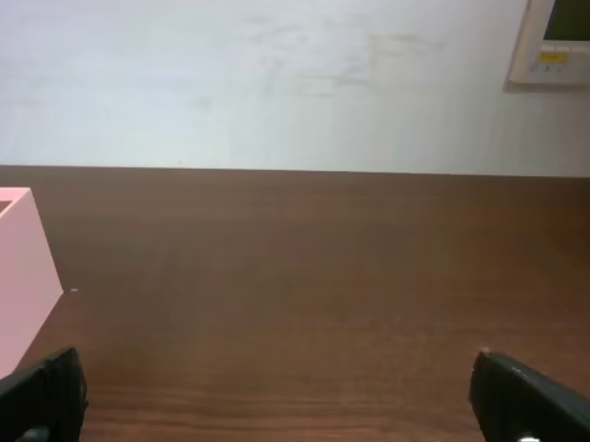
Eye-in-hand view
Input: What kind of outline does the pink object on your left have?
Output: It has straight edges and angular corners, like part of a box.
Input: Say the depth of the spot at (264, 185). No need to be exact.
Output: Approximately 57 cm.
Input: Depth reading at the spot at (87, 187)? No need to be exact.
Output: Maybe 54 cm.
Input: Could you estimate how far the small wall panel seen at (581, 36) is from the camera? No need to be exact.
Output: Looks like 54 cm.
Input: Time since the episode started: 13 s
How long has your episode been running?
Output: 13 seconds
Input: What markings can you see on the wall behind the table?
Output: There are faint, smudgy greyish patches on it.
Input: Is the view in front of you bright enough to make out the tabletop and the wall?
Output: Yes, the lighting is good enough to see both clearly.
